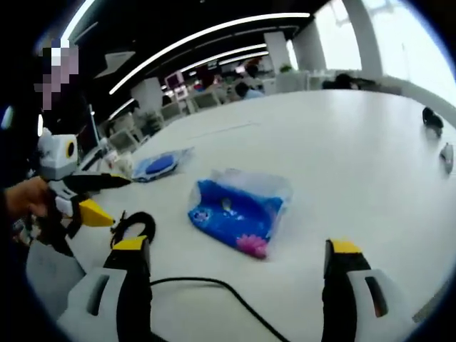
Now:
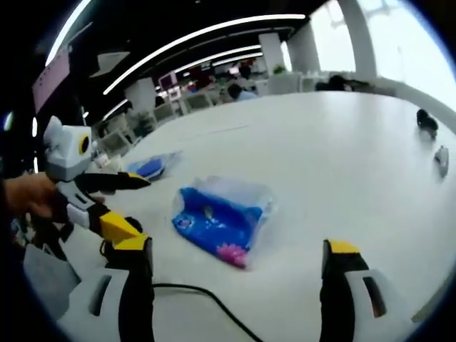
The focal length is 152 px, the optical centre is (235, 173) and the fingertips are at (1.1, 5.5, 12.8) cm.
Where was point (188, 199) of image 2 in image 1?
[206, 192]
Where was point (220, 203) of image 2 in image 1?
[240, 195]
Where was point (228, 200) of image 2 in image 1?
[247, 192]
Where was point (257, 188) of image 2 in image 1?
[274, 181]
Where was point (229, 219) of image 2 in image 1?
[248, 211]
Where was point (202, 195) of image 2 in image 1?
[221, 187]
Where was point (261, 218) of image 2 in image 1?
[281, 208]
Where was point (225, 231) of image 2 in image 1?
[244, 223]
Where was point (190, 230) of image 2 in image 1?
[208, 223]
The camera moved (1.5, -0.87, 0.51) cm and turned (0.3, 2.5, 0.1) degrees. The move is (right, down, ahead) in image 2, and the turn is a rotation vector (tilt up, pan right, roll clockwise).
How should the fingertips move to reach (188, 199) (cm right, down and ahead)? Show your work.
In image 1: (206, 192)
Lens distortion: too large to triangulate
Depth by eye: about 21.1 cm
Right of the camera: about -6.7 cm
Down from the camera: about 3.7 cm
From the fingertips = (right, down, depth) - fingertips = (-6.7, 3.7, 21.1) - (1.1, 5.5, 12.8) = (-7.8, -1.8, 8.3) cm
Would the fingertips close on that exact spot? no
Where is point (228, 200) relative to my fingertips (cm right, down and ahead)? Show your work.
In image 1: (247, 192)
Lens distortion: too large to triangulate
Depth by eye: about 18.6 cm
Right of the camera = (x - centre x) * depth / focal length = (228 - 235) * 18.6 / 152 = -0.9 cm
Down from the camera = (y - centre y) * depth / focal length = (200 - 173) * 18.6 / 152 = 3.3 cm
From the fingertips = (right, down, depth) - fingertips = (-0.9, 3.3, 18.6) - (1.1, 5.5, 12.8) = (-2.0, -2.2, 5.8) cm
Would the fingertips close on that exact spot? no
